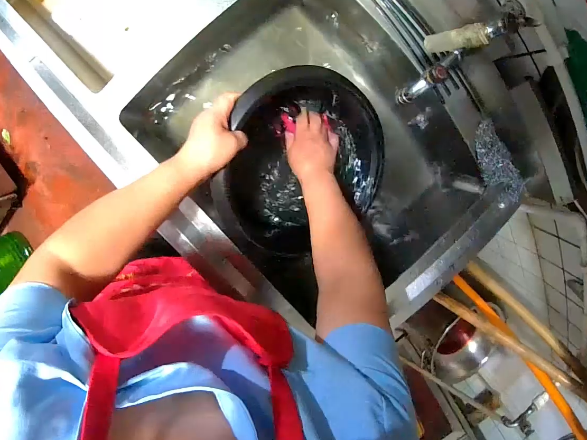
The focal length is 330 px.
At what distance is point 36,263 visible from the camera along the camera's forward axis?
0.744 ft

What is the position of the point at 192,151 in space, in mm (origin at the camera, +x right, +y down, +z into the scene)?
(-116, -81, 358)

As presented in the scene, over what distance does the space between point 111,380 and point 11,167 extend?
1432 millimetres

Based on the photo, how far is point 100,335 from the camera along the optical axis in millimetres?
192

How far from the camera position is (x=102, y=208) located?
0.911 ft

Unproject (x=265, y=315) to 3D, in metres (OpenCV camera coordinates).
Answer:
(-0.025, 0.091, 0.300)

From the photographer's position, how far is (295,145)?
0.543 m

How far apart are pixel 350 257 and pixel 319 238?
0.069m

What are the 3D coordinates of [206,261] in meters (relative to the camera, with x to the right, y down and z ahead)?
(-0.131, 0.064, 0.475)

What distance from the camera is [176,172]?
0.343 meters

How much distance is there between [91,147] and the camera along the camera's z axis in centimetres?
41.9

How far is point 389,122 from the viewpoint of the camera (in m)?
0.595

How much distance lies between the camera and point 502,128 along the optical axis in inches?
18.19

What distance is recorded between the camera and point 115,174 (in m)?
0.438
